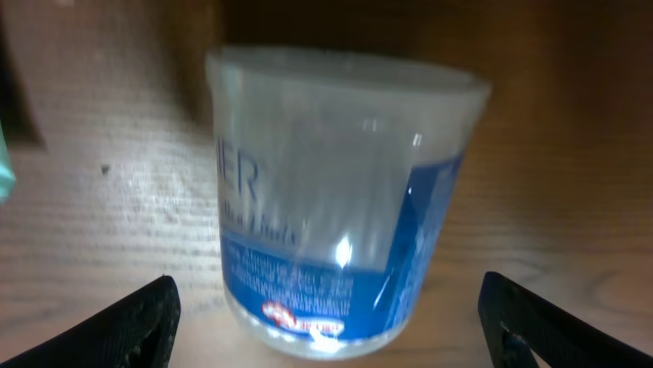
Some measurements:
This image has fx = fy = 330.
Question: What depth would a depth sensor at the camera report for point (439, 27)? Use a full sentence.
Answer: Point (439, 27) appears at a camera distance of 14.2 centimetres.

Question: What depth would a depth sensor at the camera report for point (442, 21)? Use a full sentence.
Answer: From the lens, point (442, 21) is about 14.1 centimetres away.

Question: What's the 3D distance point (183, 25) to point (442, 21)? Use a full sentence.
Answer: Measured in 3D, the distance from point (183, 25) to point (442, 21) is 10.4 centimetres.

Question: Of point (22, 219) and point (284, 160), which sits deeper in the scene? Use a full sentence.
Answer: When point (22, 219) and point (284, 160) are compared by camera distance, the farther is point (22, 219).

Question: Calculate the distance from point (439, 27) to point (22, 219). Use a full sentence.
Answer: The actual distance between point (439, 27) and point (22, 219) is close to 19.0 centimetres.

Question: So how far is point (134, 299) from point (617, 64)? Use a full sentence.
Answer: Going straight from point (134, 299) to point (617, 64) covers 23.7 centimetres.

